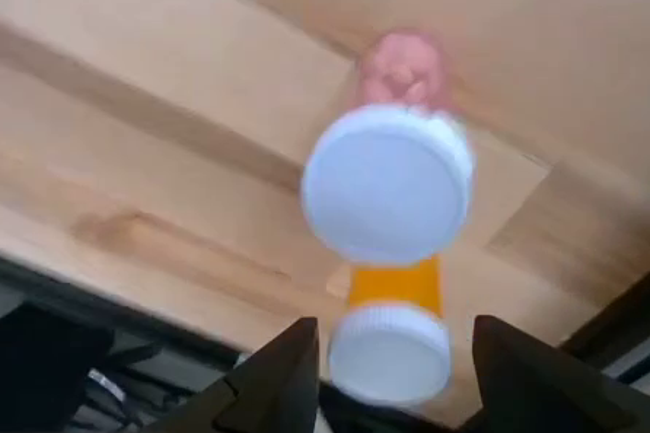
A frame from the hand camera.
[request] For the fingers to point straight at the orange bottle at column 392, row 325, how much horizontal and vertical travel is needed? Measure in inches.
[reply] Shift it 0.2 inches to the left and 0.4 inches up.
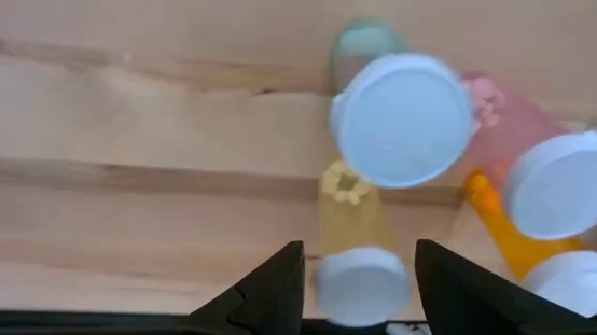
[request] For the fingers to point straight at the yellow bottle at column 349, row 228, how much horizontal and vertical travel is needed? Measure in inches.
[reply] Shift it 0.2 inches to the left and 0.4 inches up.
